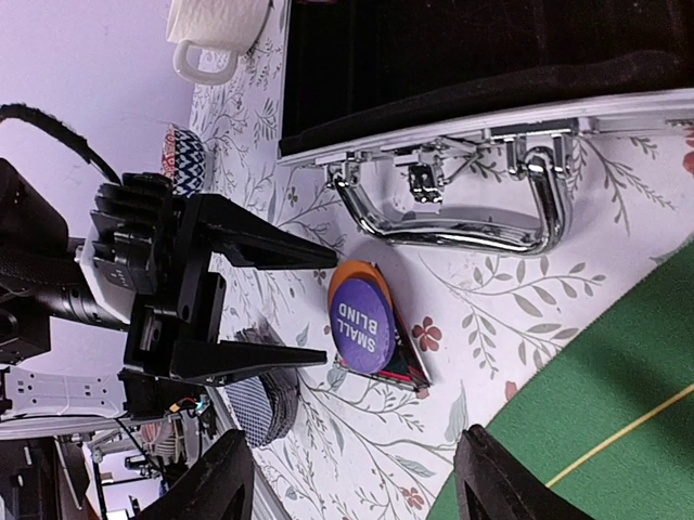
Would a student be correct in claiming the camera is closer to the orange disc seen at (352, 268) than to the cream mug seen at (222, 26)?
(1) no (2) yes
2
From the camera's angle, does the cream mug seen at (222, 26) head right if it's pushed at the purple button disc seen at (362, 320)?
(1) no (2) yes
2
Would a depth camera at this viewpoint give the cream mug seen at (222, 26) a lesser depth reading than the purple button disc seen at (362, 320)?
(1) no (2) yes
1
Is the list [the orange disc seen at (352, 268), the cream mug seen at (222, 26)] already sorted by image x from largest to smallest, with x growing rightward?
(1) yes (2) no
1
